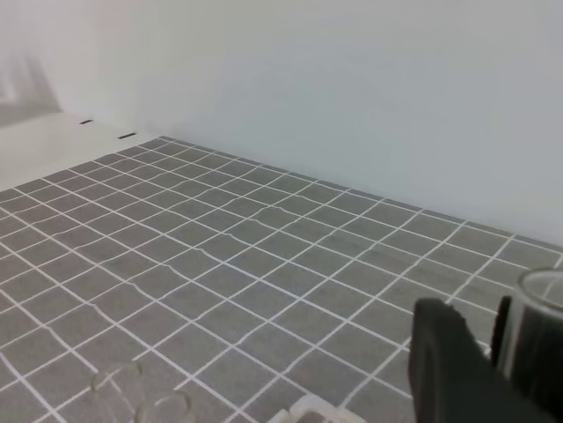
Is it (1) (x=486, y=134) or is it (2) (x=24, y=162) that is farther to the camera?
(2) (x=24, y=162)

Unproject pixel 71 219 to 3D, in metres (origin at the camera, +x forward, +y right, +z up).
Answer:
(0.610, -0.227, 0.007)

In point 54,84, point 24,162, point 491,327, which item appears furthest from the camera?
point 54,84

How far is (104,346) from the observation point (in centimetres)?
40.5

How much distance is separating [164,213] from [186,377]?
0.276m

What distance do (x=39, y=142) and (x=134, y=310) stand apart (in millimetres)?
596

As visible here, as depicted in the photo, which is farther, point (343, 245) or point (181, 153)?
point (181, 153)

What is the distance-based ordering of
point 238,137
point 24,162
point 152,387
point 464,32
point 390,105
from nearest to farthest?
point 152,387 < point 464,32 < point 390,105 < point 238,137 < point 24,162

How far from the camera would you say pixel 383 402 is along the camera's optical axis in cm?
33.9

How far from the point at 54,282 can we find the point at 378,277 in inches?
11.53

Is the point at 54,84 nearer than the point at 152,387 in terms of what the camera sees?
No

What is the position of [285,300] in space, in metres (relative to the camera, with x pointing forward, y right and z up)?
(0.444, 0.011, -0.061)

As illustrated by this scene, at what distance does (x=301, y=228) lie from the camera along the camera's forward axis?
0.557 metres

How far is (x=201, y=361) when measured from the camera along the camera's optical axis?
382 mm

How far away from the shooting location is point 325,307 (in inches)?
16.98

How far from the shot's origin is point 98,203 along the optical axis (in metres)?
0.648

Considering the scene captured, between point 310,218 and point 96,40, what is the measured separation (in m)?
0.566

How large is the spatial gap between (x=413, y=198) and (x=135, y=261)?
30.7cm

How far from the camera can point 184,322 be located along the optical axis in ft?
1.393

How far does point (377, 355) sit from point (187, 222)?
0.926 feet

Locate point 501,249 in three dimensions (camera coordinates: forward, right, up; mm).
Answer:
(500, 213, -22)

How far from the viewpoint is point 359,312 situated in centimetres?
42.5

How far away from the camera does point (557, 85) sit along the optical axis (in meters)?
0.452
